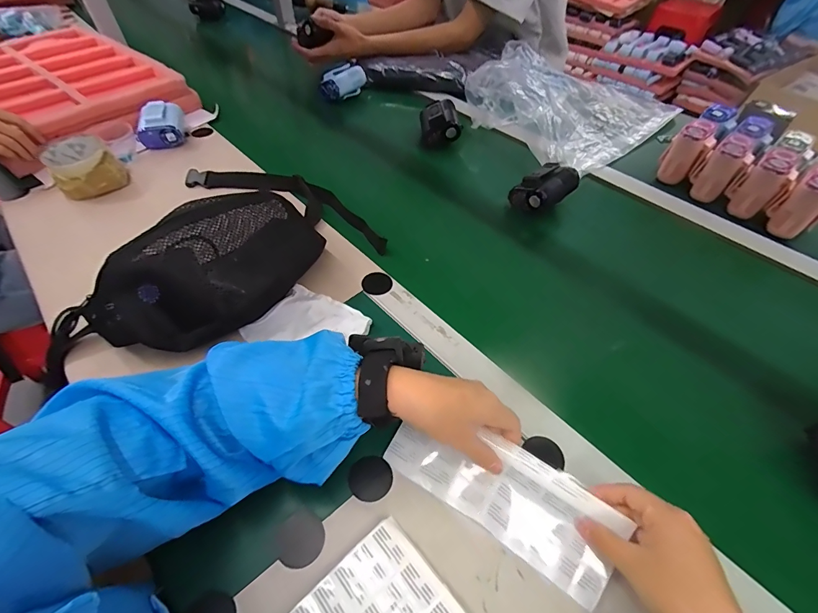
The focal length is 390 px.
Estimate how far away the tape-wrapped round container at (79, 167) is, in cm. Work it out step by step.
Opposite edges: (65, 137), (102, 195)
True span: about 10.2 cm
Span in the image = sqrt((102 - 65)^2 + (195 - 137)^2) = 69 px
Distance from the camera = focal length * true span / span in the image = 390 * 10.2 / 69 = 57.7 cm
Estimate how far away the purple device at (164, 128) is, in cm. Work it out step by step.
Opposite edges: (136, 127), (186, 127)
True span: about 8.5 cm
Span in the image = 186 - 136 = 50 px
Distance from the camera = focal length * true span / span in the image = 390 * 8.5 / 50 = 66.3 cm
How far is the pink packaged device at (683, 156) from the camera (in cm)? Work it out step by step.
Opposite edges: (712, 122), (657, 180)
True span: about 12.7 cm
Span in the image = sqrt((712 - 657)^2 + (180 - 122)^2) = 80 px
Distance from the camera = focal length * true span / span in the image = 390 * 12.7 / 80 = 61.9 cm
